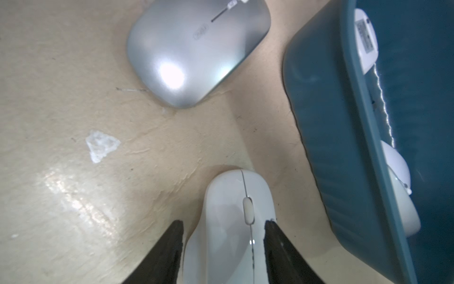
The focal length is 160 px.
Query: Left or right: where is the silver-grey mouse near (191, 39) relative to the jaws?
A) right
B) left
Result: B) left
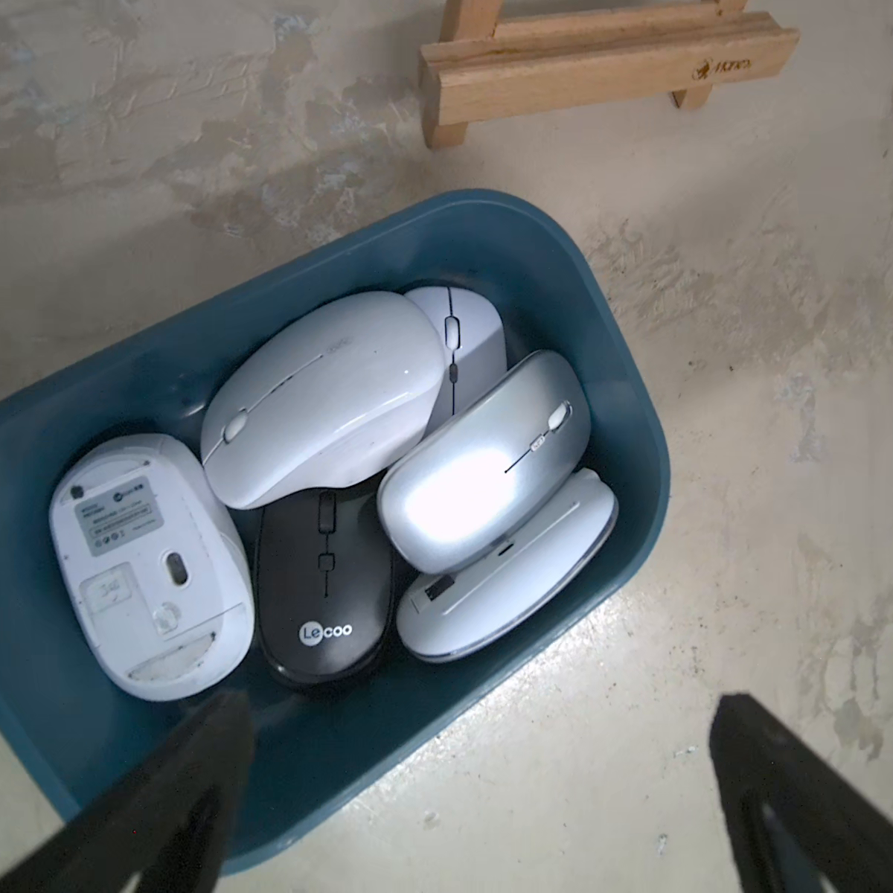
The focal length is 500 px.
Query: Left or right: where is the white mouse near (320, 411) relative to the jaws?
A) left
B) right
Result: A) left
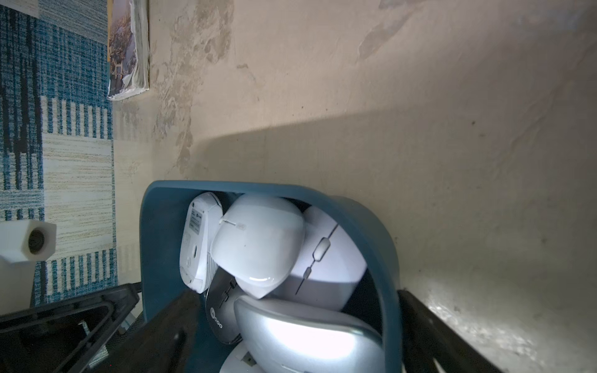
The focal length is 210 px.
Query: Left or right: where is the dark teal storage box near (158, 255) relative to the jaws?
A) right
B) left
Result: B) left
